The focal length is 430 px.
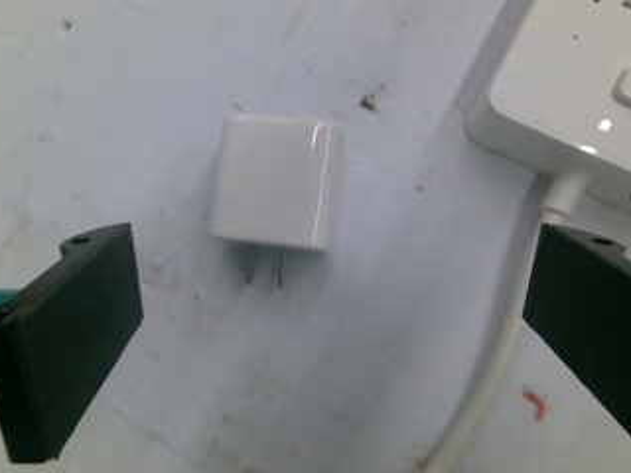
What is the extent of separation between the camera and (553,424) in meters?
0.164

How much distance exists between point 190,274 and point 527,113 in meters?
0.145

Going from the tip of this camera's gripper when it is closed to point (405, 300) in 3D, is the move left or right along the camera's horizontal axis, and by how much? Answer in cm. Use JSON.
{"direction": "right", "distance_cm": 3.2}

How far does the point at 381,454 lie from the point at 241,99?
0.527ft

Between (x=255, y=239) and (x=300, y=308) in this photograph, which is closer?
(x=255, y=239)

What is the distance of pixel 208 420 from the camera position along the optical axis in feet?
0.574

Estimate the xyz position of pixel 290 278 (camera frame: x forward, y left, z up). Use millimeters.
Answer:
(180, 11, -18)

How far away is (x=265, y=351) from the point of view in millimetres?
177

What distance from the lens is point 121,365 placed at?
18.0cm

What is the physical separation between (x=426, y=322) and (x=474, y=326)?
0.059 feet

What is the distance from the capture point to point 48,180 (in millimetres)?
196

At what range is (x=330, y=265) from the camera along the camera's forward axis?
0.179m

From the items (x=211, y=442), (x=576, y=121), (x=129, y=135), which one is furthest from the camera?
(x=129, y=135)

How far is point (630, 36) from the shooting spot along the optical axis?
0.501 ft

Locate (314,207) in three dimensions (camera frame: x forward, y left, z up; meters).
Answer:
(0.152, 0.001, 0.010)

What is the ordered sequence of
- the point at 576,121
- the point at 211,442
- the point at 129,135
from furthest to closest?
the point at 129,135 → the point at 211,442 → the point at 576,121

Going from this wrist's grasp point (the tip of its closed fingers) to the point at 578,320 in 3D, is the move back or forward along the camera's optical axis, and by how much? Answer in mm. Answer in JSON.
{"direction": "back", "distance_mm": 25}

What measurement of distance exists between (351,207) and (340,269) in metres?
0.026

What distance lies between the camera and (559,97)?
0.497 feet

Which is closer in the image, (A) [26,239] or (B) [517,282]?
(B) [517,282]

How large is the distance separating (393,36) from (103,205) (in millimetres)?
151

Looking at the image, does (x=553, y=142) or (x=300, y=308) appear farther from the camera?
(x=300, y=308)

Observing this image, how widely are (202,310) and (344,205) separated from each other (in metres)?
0.075

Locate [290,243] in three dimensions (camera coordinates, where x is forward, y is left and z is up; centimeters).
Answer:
(15.2, 0.9, -0.2)

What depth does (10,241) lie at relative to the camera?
19.3 cm

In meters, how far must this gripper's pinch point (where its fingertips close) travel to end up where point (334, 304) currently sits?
0.066

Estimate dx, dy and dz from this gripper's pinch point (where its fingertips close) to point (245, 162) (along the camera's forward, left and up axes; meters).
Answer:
(0.041, 0.029, 0.034)
